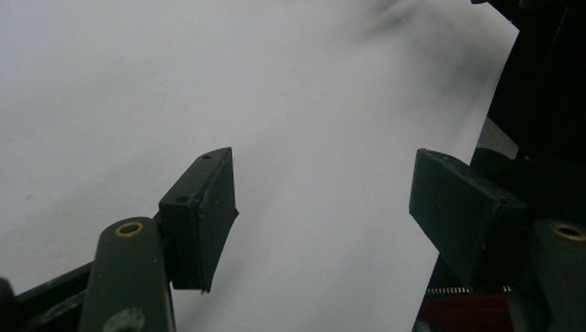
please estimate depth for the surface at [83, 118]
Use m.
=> Approximately 0.151 metres.
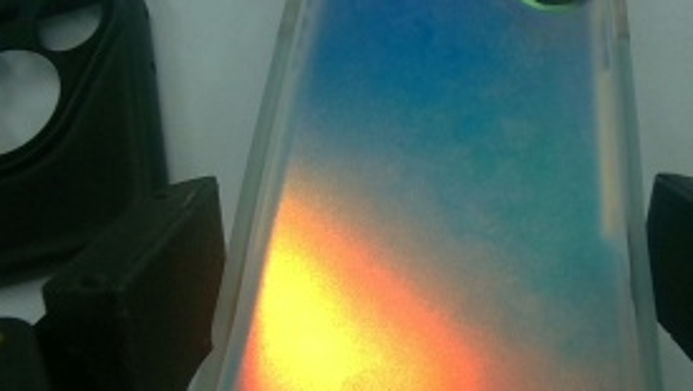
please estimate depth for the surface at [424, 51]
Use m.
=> Approximately 0.127 metres.
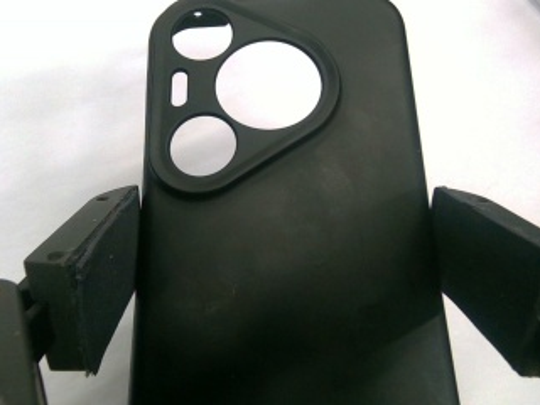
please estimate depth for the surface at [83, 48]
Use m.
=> Approximately 0.176 metres.
